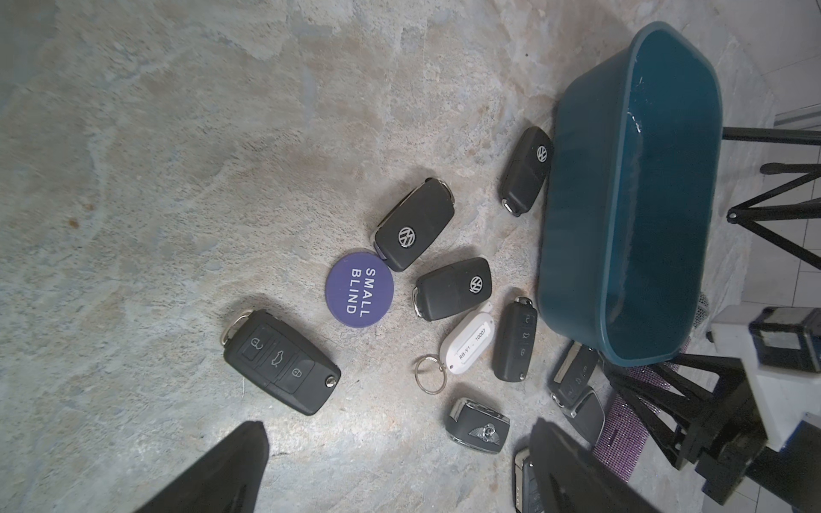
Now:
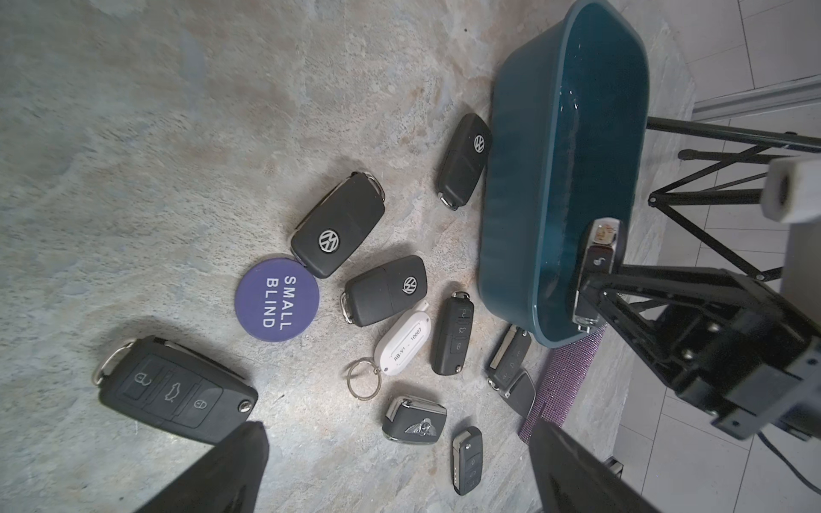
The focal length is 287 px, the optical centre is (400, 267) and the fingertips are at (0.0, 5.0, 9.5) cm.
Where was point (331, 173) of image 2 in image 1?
[408, 180]
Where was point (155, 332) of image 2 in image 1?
[264, 307]
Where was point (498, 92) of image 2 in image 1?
[561, 111]
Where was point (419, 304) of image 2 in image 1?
[483, 305]
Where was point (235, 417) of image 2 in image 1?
[322, 390]
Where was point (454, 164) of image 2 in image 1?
[518, 173]
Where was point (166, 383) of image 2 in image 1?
[273, 349]
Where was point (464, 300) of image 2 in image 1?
[527, 306]
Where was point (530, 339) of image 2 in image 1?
[596, 356]
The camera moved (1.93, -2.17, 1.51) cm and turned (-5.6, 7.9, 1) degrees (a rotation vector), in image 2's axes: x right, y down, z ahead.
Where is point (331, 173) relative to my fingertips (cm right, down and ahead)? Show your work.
Same point in image 1: (408, 180)
Lens distortion: small
Corrected for the turn = (408, 180) rotated by (5.6, -7.9, -1) degrees = (366, 148)
Parallax in x = 366 - 331 = 35 px
Pixels from centre = 366 - 400 = -34 px
Depth = (focal length * move right - pixels from centre * move ahead) / parallax = (287 * 1.93 - (-34) * 1.51) / 35 = (553.91 - (-51.34)) / 35 = 605.25 / 35 = 17.3 cm
Right of the camera ≈ -4.1 cm
Down from the camera ≈ -5.3 cm
Offset = (right, down, depth) - fingertips = (-4.1, -5.3, 17.3) - (0.0, 5.0, 9.5) = (-4.1, -10.3, 7.8) cm
Between the fingers? no
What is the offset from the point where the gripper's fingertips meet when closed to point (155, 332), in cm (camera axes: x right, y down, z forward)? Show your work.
Same point in image 1: (264, 307)
Lens distortion: small
Corrected for the turn = (264, 307) rotated by (5.6, -7.9, -1) degrees = (214, 284)
Parallax in x = 214 - 155 = 59 px
Pixels from centre = 214 - 400 = -186 px
Depth = (focal length * move right - pixels from centre * move ahead) / parallax = (287 * 1.93 - (-186) * 1.51) / 59 = (553.91 - (-280.86)) / 59 = 834.77 / 59 = 14.1 cm
Right of the camera ≈ -12.0 cm
Down from the camera ≈ 3.0 cm
Offset = (right, down, depth) - fingertips = (-12.0, 3.0, 14.1) - (0.0, 5.0, 9.5) = (-12.0, -2.0, 4.6) cm
Between the fingers? no
